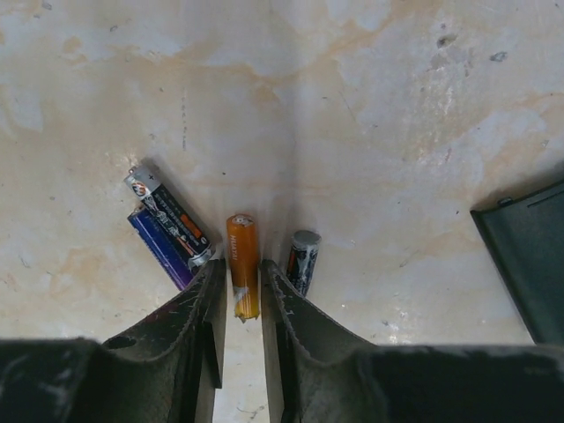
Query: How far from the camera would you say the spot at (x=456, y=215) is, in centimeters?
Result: 13.5 centimeters.
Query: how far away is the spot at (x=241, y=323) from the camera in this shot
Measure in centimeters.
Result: 16.6 centimeters.
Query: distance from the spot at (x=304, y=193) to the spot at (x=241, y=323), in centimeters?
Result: 6.8 centimeters.
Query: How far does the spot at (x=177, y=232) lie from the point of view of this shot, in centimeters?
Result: 13.7 centimeters.
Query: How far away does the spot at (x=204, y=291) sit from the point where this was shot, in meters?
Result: 0.103 meters.
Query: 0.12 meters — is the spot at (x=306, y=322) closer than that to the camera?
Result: Yes.
